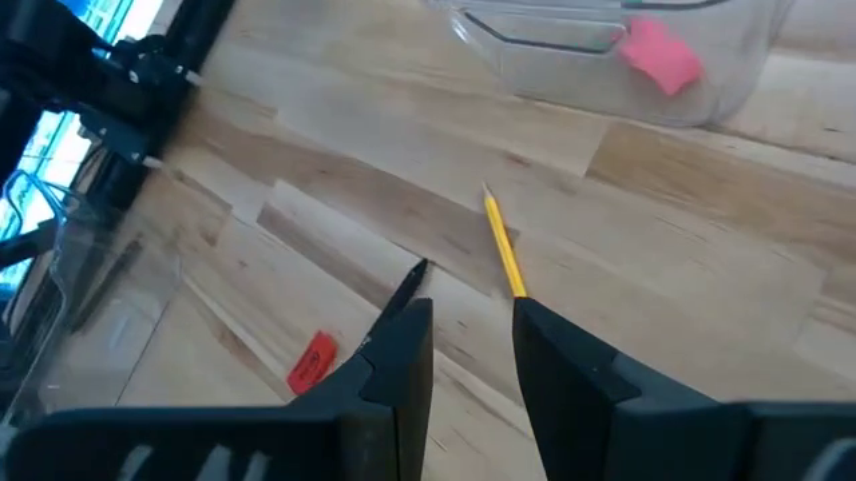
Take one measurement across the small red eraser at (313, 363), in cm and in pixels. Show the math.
Real size ≈ 5.0 cm
Edge pixels: (295, 391), (332, 337)
Apparent size = √((332 - 295)² + (391 - 337)²) = 65 px
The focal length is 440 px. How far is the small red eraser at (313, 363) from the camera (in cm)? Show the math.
Distance from the camera = focal length × real size / apparent size = 440 × 5.0 / 65 = 33.8 cm
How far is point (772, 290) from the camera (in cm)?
19.9
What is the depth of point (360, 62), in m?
0.381
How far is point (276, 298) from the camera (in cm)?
35.5
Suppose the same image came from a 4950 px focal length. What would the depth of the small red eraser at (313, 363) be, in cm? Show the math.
Distance from the camera = focal length × real size / apparent size = 4950 × 5.0 / 65 = 380.8 cm
